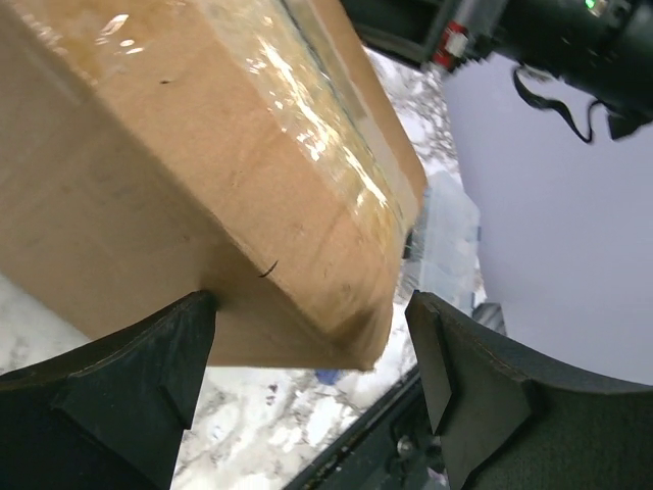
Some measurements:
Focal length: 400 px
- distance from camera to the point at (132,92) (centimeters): 9.5
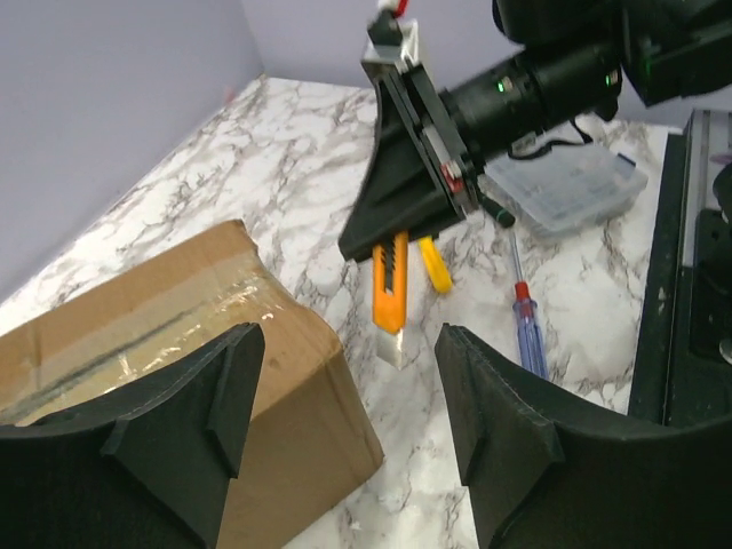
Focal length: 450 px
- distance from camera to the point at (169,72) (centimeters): 71.3
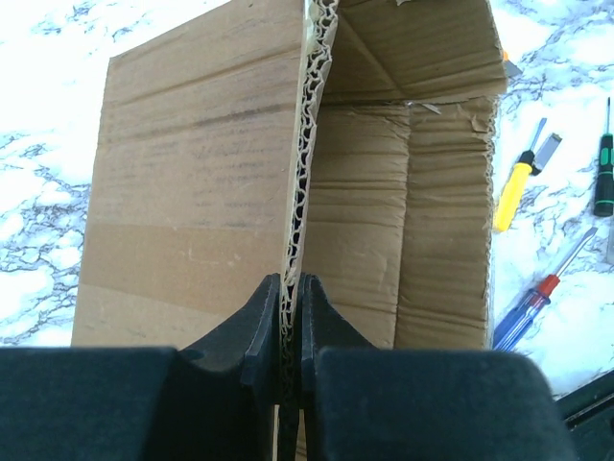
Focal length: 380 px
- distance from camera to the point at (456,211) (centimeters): 25.9
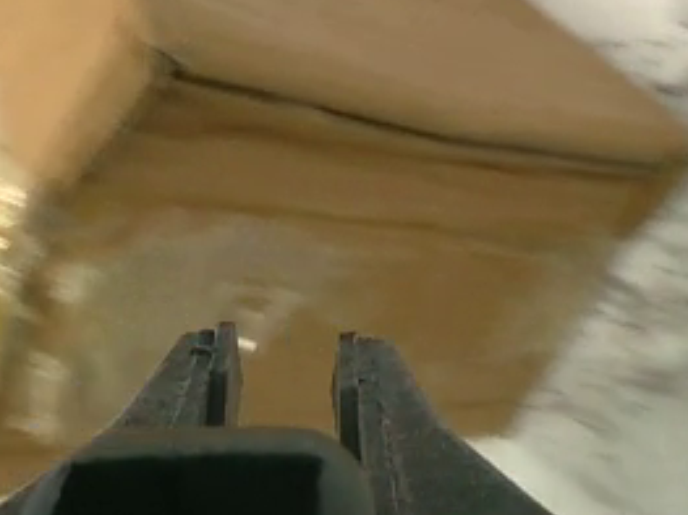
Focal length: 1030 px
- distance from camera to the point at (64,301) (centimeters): 21.8
